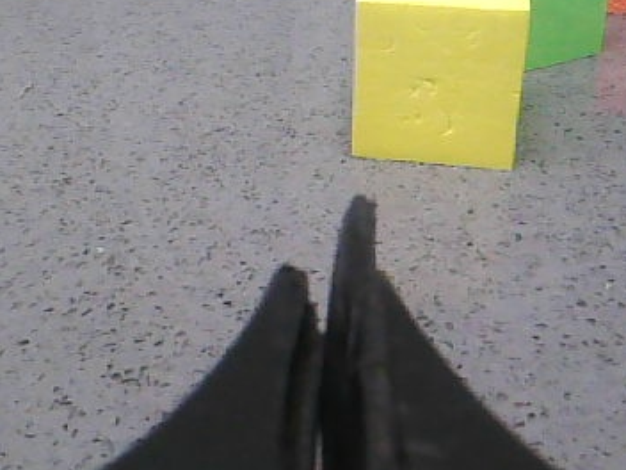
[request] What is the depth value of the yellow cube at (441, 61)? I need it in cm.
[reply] About 30.1 centimetres from the camera.
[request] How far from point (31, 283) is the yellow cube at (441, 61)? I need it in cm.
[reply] Around 15.3 centimetres, point to point.
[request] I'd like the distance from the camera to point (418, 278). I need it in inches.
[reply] Roughly 10.3 inches.
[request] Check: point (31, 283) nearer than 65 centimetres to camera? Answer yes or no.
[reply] yes
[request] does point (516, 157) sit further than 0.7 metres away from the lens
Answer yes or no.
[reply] no
